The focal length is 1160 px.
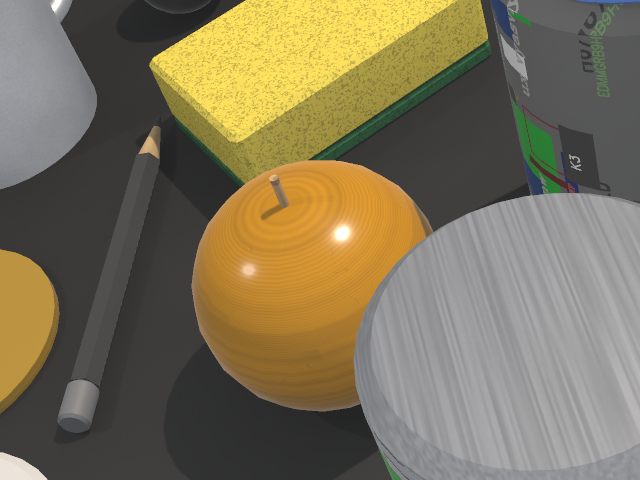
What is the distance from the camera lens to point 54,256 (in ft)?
1.403

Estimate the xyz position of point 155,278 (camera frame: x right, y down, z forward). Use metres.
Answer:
(-0.057, 0.013, 0.405)

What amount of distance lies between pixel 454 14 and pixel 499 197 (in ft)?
0.242

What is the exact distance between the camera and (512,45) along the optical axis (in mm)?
294

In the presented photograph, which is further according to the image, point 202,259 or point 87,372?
point 87,372

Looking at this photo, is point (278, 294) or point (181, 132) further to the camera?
point (181, 132)

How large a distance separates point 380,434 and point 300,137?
227 mm

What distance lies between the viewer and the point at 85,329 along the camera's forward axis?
0.383 m

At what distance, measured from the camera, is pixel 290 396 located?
315 mm

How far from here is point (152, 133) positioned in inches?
17.68

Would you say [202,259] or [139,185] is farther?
[139,185]

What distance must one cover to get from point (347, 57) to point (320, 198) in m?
0.108

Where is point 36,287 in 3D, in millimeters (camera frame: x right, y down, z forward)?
(-101, 17, 412)

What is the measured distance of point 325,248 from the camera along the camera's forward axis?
0.988 feet

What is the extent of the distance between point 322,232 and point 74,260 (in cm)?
15.0

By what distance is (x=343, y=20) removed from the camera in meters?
0.420

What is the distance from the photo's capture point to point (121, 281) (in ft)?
1.305
